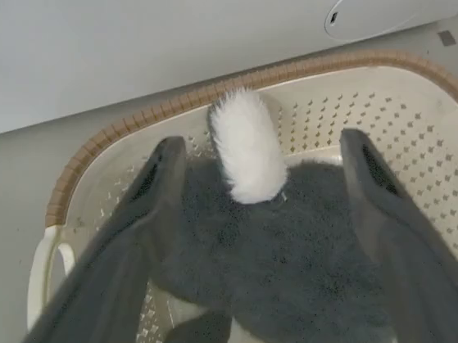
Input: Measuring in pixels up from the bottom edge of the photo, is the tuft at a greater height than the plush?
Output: Yes
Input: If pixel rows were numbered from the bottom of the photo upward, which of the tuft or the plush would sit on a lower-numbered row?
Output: The plush
